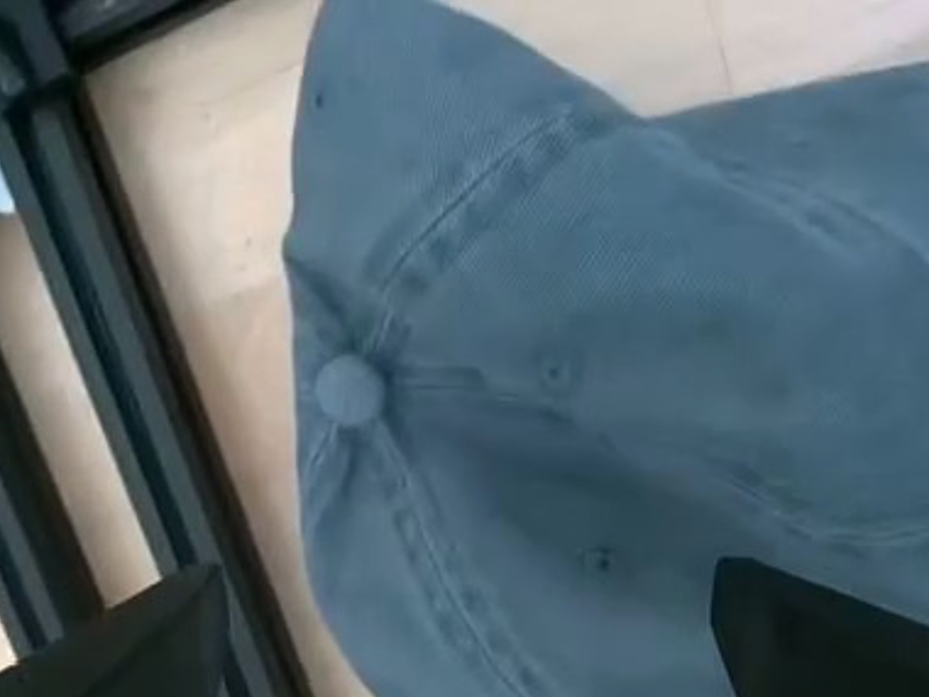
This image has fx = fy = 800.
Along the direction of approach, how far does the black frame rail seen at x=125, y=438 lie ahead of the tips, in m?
~0.088 m
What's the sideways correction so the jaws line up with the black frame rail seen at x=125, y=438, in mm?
left: 75 mm
